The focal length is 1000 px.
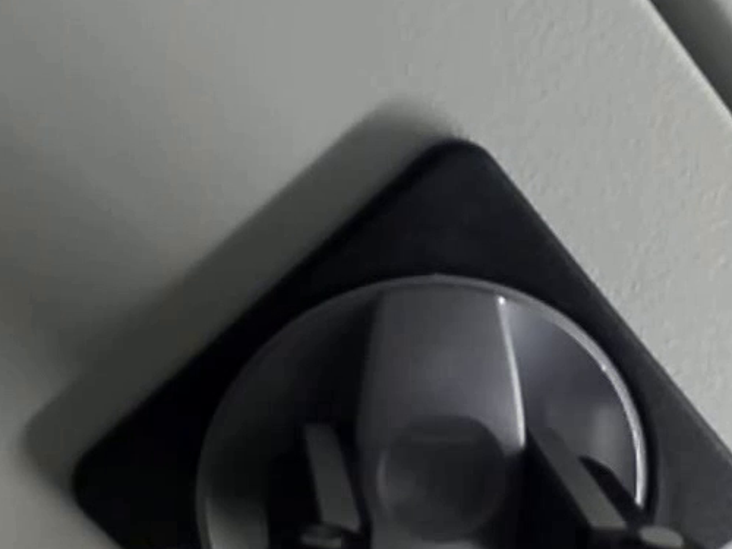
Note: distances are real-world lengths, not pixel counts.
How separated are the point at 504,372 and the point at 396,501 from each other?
0.026 metres

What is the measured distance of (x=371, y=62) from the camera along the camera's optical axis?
14.8 centimetres

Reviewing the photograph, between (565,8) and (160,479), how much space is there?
0.092m

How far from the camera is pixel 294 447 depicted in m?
0.151

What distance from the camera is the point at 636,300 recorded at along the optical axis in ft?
0.531

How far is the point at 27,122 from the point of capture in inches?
5.56

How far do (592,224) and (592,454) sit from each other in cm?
3.6

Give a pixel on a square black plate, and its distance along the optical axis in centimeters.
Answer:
[467, 208], 15.2 centimeters

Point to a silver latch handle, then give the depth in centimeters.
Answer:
(438, 356), 15.3 centimeters

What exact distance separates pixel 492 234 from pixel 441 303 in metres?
0.013

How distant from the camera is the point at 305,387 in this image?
15.4 centimetres

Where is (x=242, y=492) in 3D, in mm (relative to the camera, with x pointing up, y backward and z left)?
(-34, -155, 20)

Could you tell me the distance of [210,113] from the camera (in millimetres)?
146

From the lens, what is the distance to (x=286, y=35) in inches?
5.73

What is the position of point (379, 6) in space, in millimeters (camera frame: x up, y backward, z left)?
(37, -147, -1)

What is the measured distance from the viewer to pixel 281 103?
0.483 feet
